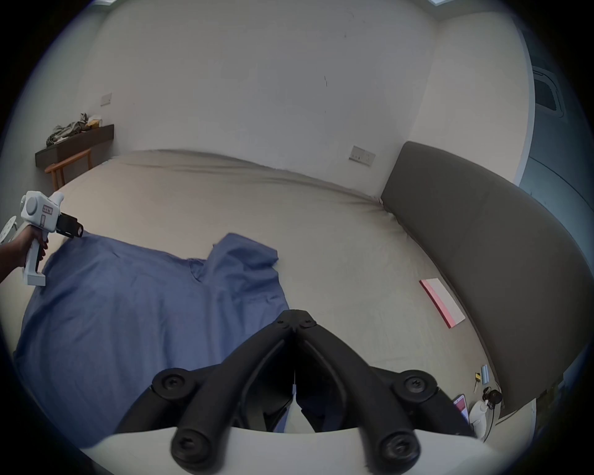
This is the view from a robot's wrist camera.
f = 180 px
Prompt: Please compare the surface at (206,113) and the surface at (395,310) and say which is nearer to the camera. Answer in a sentence.
Response: Of the surface at (206,113) and the surface at (395,310), nearest the camera position is the surface at (395,310).

Prompt: Camera distance of the surface at (443,176)? (in centimeters) Answer in a sentence.
Response: As far as I can tell, the surface at (443,176) is 64.3cm from the camera.

Prompt: What's the z-distance of the surface at (274,252) from the camera? (in centimeters) Answer in a sentence.
Response: Looking through the camera, the surface at (274,252) is about 40.0cm away.

Prompt: How far back from the lens is the surface at (440,236)? (in centimeters) Answer in a sentence.
Response: The distance from the camera to the surface at (440,236) is 64.1cm.

Prompt: Identify whichever of the surface at (401,244) and the surface at (260,303) lies farther from the camera. Answer in a sentence.
Response: From the camera's viewpoint, the farther of the surface at (401,244) and the surface at (260,303) is the surface at (401,244).

Prompt: Any idea how far the surface at (401,244) is from the surface at (274,252)? (in centimeters) Answer in a sentence.
Response: A string stretched from the surface at (401,244) to the surface at (274,252) would measure 62.1cm.

